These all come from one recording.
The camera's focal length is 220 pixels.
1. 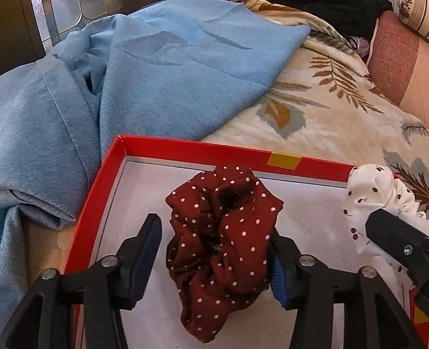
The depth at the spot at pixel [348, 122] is 24.9 centimetres.
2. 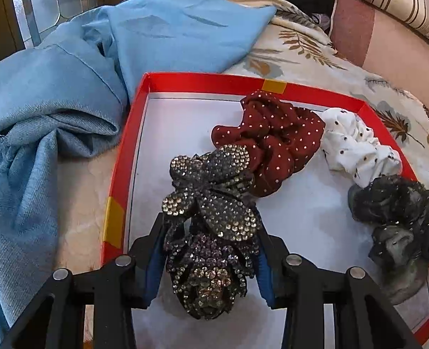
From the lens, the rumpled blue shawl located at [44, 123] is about 11.9 centimetres away.
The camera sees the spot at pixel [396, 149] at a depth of 17.9 centimetres.
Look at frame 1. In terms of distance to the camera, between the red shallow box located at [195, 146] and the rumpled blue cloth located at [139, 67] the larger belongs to the rumpled blue cloth.
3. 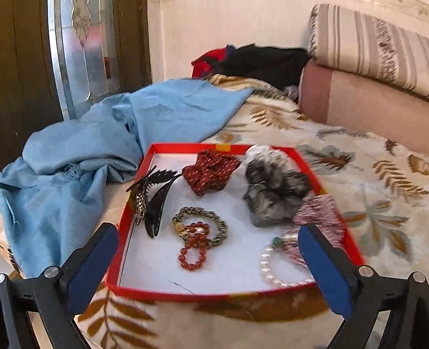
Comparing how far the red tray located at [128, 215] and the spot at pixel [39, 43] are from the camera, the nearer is the red tray located at [128, 215].
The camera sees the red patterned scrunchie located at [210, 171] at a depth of 29.4 centimetres.
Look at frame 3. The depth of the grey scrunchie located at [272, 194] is 26.0 centimetres.
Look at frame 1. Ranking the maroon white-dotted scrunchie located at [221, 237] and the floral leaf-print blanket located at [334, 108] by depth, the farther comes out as the floral leaf-print blanket.
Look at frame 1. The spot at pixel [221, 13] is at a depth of 37.4 centimetres.
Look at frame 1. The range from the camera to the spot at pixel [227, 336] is 10.5 centimetres.
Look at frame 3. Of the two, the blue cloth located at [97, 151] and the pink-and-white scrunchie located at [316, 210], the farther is the blue cloth.
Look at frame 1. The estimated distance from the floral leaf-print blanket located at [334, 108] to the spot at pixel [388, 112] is 15.1 centimetres.
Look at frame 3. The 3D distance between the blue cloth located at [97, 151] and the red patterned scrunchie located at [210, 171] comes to 18.0 centimetres.
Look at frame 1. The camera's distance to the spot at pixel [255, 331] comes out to 10.8 centimetres.
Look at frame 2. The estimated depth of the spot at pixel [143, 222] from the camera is 13.0 centimetres.
